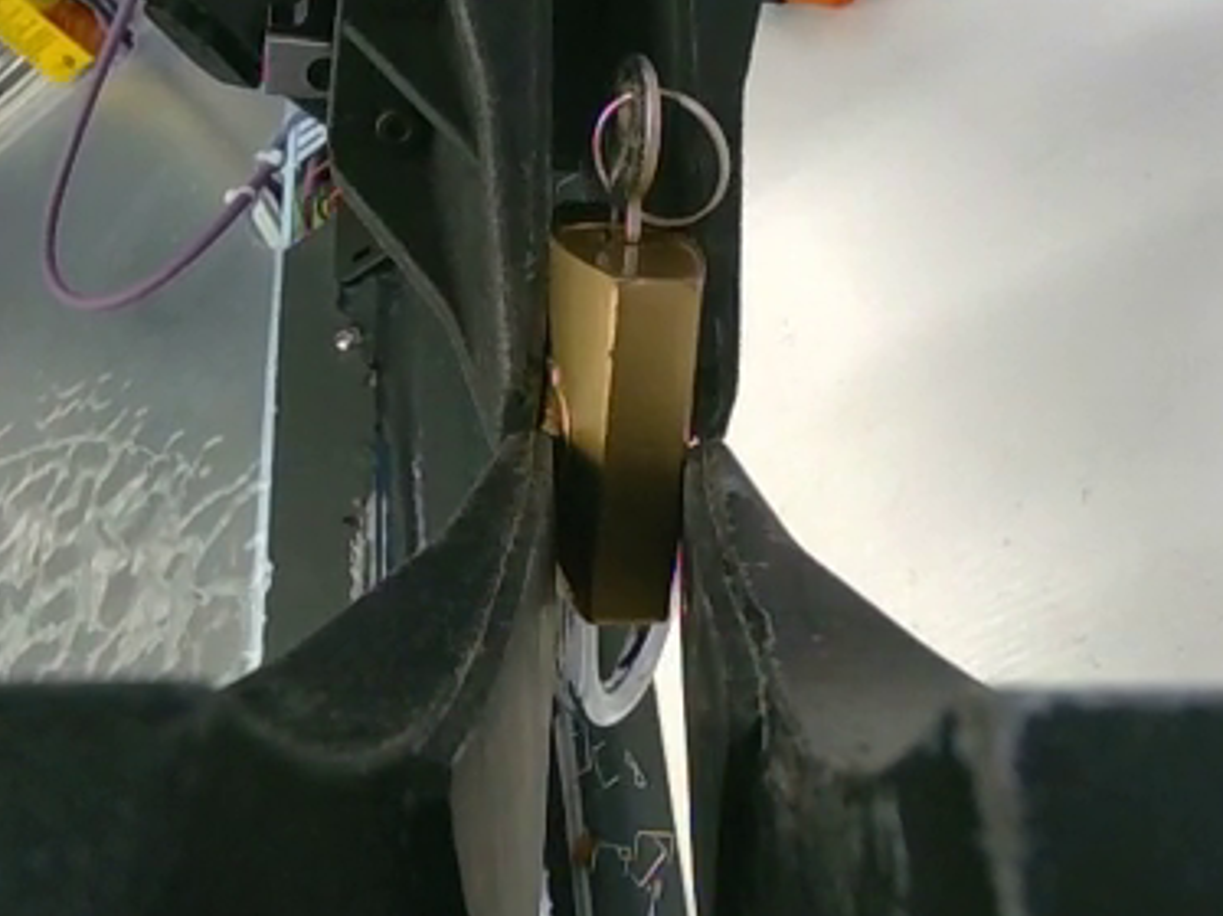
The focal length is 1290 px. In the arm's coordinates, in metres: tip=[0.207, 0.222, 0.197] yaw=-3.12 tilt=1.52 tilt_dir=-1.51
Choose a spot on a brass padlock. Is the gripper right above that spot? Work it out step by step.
Brass padlock: pixel (629, 299)
Going straight down, the gripper lands at: (1141, 818)
Gap right in the picture ≈ 0.015 m (as if seen from straight overhead; perspective puts the point's pixel left of the landing spot)
Gap up in the picture ≈ 0.005 m
Picture right, in the arm's axes = (cos(yaw), sin(yaw)) = (cos(-3.12), sin(-3.12)) = (-1.000, -0.022)
Picture up, in the arm's axes = (-sin(yaw), cos(yaw)) = (0.022, -1.000)
Move = gap right × picture right + gap up × picture up = 0.015 × (-1.000, -0.022) + 0.005 × (0.022, -1.000) = (-0.015, -0.005) m
Target = tip + move = (0.207, 0.222) + (-0.015, -0.005) = (0.192, 0.217) m
Distance to move = √((-0.015)² + (-0.005)²) = 0.016 m
Lined up (within 0.02 m)? 0.016 < 0.02, so yes
